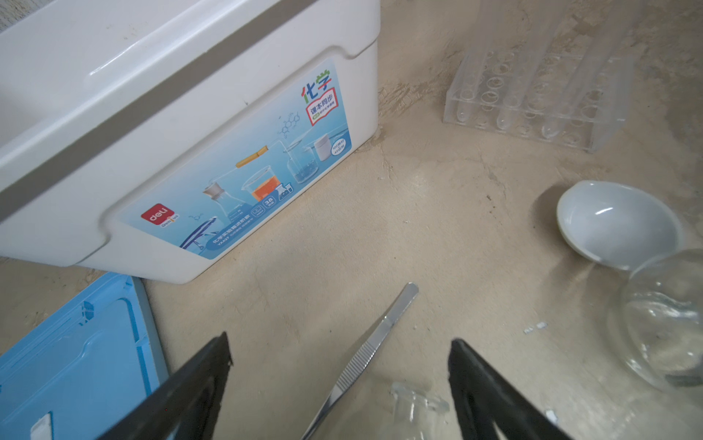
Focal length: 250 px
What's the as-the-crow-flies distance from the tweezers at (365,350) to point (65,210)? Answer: 20.8 cm
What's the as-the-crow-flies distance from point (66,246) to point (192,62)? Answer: 13.4 cm
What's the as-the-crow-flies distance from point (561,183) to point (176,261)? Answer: 34.5 cm
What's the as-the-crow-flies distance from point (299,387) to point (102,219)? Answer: 17.5 cm
